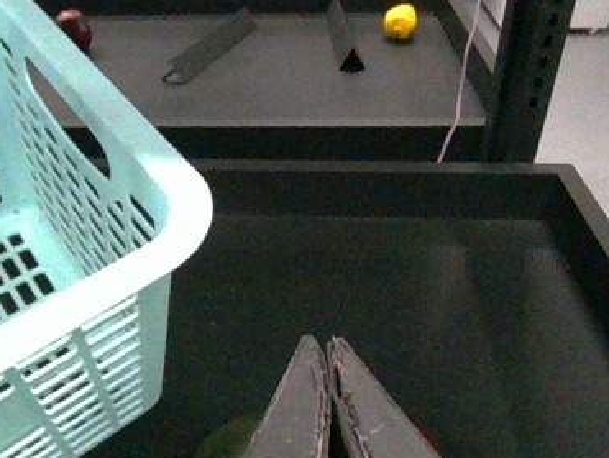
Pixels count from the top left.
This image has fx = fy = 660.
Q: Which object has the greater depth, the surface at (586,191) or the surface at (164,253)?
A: The surface at (586,191)
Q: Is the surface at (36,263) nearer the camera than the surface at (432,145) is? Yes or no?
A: Yes
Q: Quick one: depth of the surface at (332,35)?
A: About 134.4 centimetres
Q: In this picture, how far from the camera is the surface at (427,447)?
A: About 7.7 centimetres
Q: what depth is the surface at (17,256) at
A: About 46.0 centimetres
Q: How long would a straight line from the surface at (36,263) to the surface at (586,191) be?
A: About 61.1 centimetres
